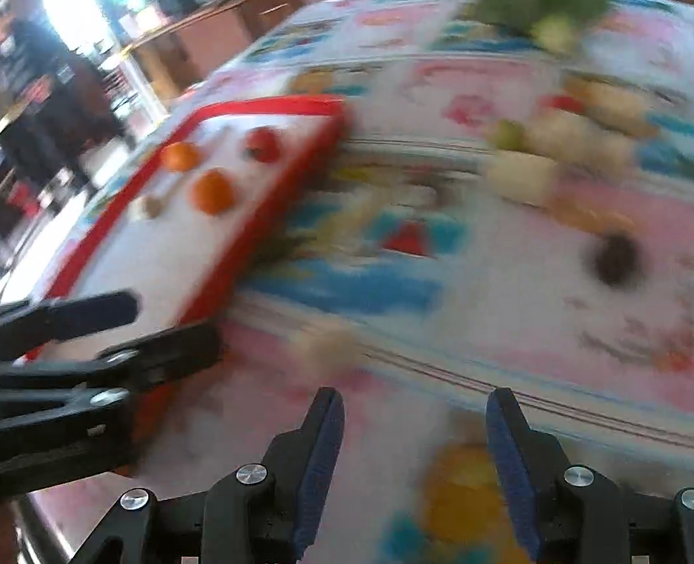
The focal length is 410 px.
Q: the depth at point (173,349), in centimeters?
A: Roughly 12.5 cm from the viewpoint.
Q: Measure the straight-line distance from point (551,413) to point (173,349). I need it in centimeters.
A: Just about 14.5 cm.
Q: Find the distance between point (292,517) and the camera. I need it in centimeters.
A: I'd estimate 7.0 cm.
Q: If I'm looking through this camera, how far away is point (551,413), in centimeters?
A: Somewhere near 14.3 cm.
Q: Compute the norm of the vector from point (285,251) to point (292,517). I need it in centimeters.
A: About 19.2 cm apart.
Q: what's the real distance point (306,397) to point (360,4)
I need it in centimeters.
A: About 55.3 cm.
